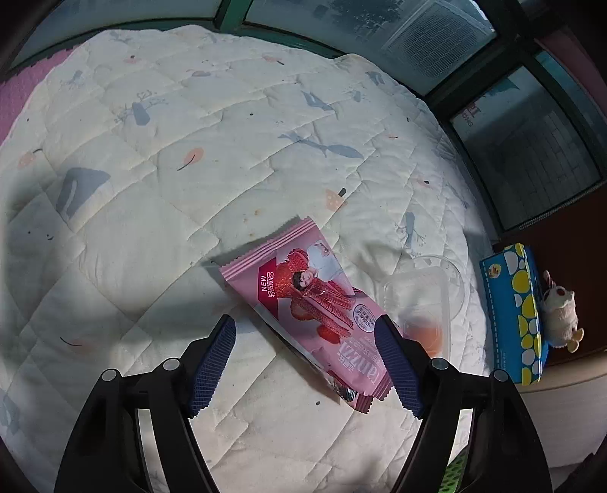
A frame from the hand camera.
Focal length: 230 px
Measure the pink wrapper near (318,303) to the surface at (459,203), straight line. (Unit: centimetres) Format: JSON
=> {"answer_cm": 36.8}
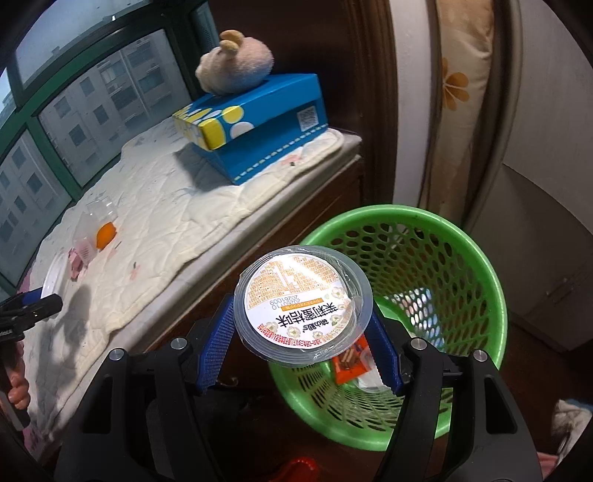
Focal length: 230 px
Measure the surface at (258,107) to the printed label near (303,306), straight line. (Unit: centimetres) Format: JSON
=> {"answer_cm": 20.6}
